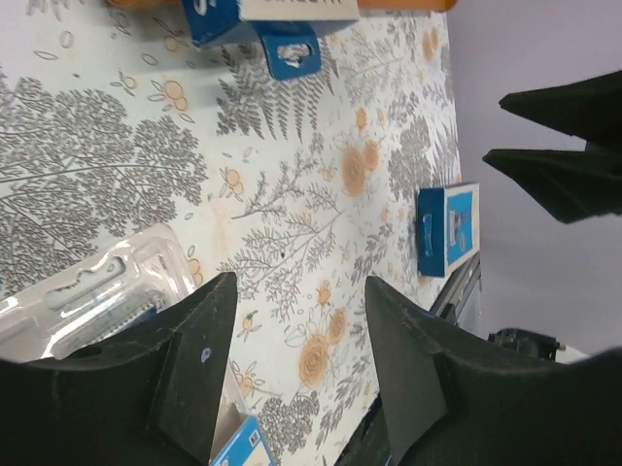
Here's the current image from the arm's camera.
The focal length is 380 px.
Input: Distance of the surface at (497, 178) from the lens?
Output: The depth is 67.8 cm.
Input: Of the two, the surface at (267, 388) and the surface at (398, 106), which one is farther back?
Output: Looks like the surface at (398, 106).
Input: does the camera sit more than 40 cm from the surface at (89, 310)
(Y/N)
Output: N
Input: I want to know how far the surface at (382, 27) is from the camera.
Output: It's roughly 40.3 cm from the lens.
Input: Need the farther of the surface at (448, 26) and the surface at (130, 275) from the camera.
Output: It's the surface at (448, 26).
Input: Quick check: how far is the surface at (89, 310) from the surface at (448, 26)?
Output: approx 68.6 cm
